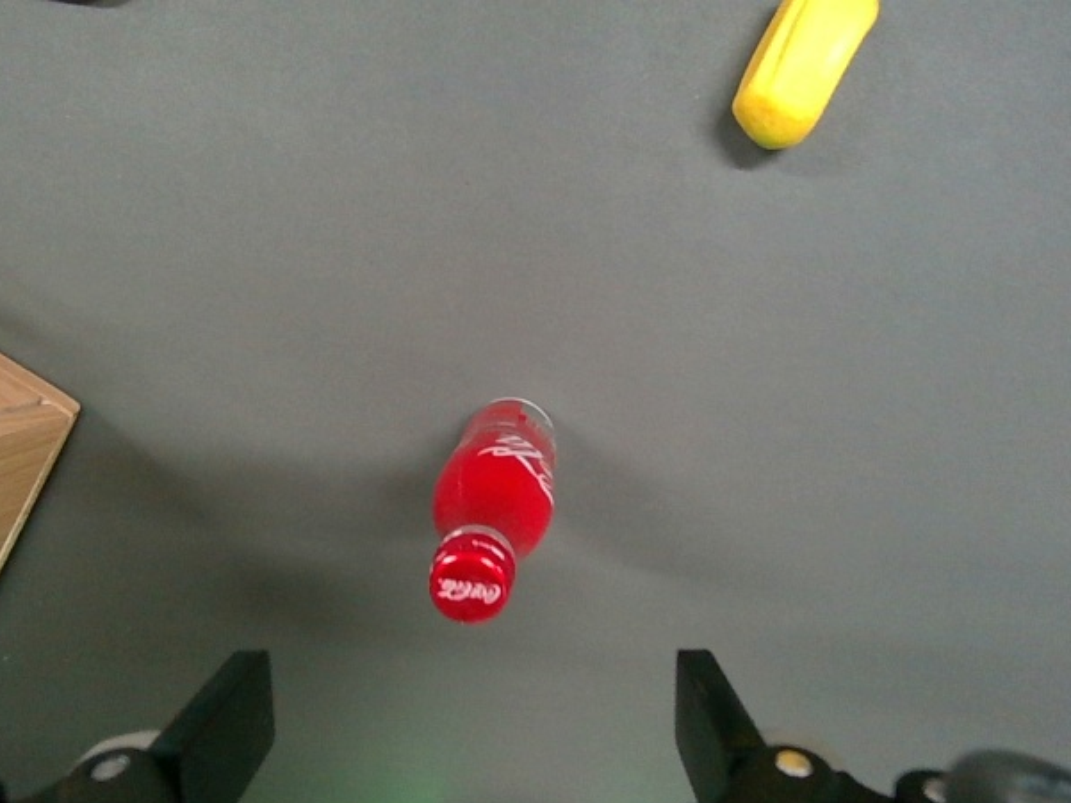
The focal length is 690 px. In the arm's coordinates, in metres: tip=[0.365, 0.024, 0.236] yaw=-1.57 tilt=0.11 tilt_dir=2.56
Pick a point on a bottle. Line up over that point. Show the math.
Bottle: pixel (494, 485)
Spot straight below the gripper: (495, 535)
Offset right in the image ~ -0.004 m
Offset up in the image ~ 0.004 m
Image right, in the arm's axes = (cos(yaw), sin(yaw)) = (cos(-1.57), sin(-1.57)) = (0.001, -1.000)
Image up, in the arm's axes = (-sin(yaw), cos(yaw)) = (1.000, 0.001)
Move = offset right * image right + offset up * image up = -0.004 * (0.001, -1.000) + 0.004 * (1.000, 0.001) = (0.004, 0.004) m
Goal = tip + move = (0.365, 0.024) + (0.004, 0.004) = (0.369, 0.028) m
Distance to move = sqrt(0.004**2 + 0.004**2) = 0.006 m
Lined up before moving (within 0.02 m)? 0.006 < 0.02, so yes
